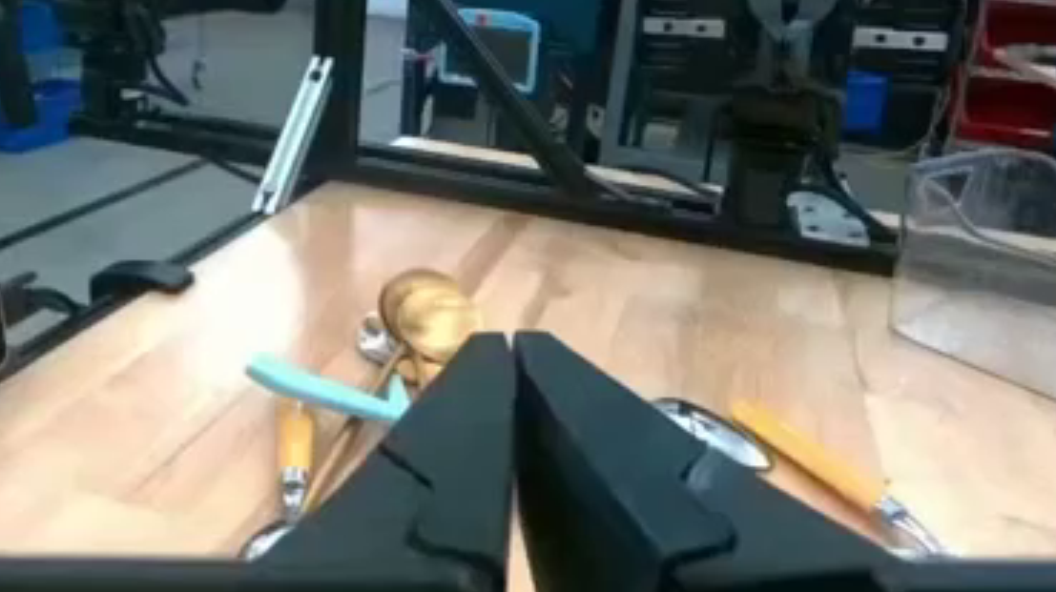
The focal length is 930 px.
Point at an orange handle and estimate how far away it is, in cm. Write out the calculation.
Location: (791, 444)
Endpoints: (734, 408), (878, 502)
Size in the image = sqrt((878 - 734)**2 + (502 - 408)**2) = 172 px
Real size ~ 8.0 cm
Depth = focal length * real size / size in the image = 930 * 8.0 / 172 = 43.3 cm
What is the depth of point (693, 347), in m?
0.55
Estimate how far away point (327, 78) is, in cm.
78.4
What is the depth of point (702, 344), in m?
0.55
